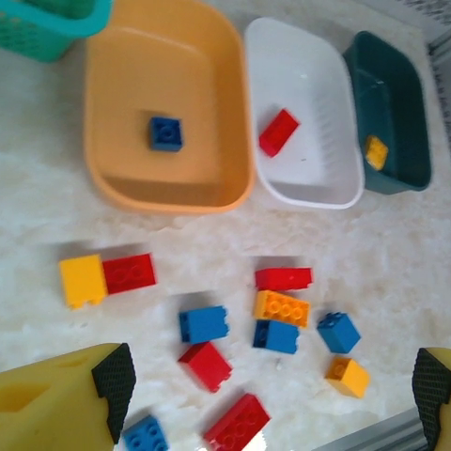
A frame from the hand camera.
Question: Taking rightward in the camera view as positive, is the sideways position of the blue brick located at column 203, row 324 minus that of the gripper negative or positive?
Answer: negative

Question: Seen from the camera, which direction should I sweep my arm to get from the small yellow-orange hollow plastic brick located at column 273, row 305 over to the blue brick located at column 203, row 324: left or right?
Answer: left

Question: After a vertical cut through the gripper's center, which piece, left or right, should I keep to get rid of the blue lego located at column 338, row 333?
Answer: left

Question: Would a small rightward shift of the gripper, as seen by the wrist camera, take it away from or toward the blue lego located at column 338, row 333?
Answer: toward

